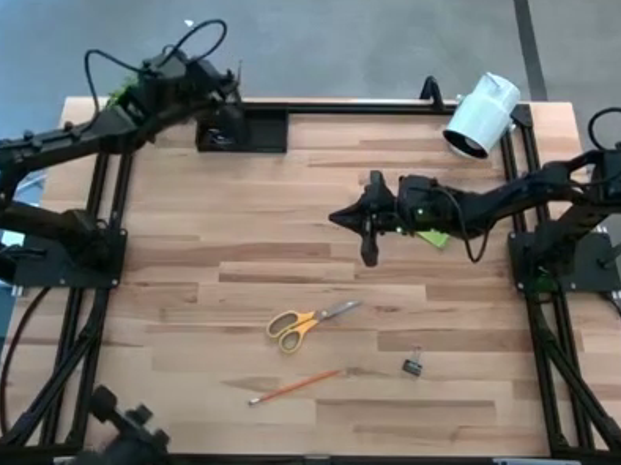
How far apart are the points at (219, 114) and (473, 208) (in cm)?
47.1
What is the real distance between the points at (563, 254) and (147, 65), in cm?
78.0
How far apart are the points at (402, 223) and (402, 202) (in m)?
0.037
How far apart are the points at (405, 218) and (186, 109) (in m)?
0.432
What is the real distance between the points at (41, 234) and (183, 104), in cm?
31.7
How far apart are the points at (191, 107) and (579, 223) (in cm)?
67.4
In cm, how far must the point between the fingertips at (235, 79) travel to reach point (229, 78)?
1.7
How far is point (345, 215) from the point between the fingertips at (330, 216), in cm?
3.1
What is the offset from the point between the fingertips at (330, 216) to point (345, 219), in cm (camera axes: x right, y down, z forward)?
2.8, 0.4, -2.9
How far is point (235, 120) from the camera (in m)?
0.902
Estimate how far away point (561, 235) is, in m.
0.850
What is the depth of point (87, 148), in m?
0.774
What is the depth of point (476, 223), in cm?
83.2
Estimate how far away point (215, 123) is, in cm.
93.0
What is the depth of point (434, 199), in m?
0.806
